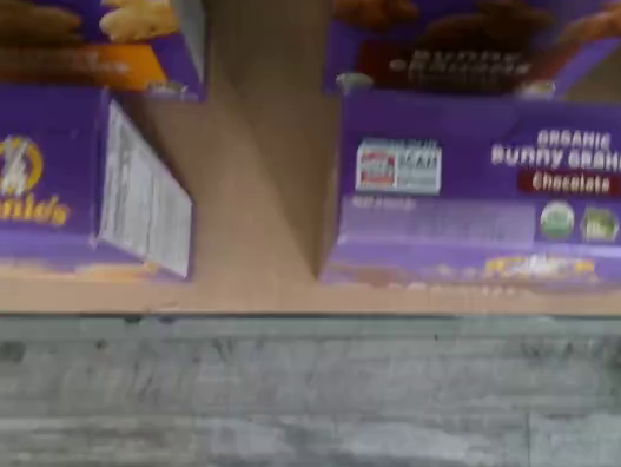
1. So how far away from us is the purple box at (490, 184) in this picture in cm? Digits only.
21
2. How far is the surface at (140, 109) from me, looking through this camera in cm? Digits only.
41
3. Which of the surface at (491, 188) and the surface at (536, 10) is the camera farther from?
surface at (536, 10)
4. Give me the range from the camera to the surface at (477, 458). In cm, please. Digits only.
46
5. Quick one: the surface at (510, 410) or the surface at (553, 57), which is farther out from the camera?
surface at (510, 410)
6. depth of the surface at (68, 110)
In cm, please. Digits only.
21
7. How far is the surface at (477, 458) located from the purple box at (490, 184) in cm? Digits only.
30
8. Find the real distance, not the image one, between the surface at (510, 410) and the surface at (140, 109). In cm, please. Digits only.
30
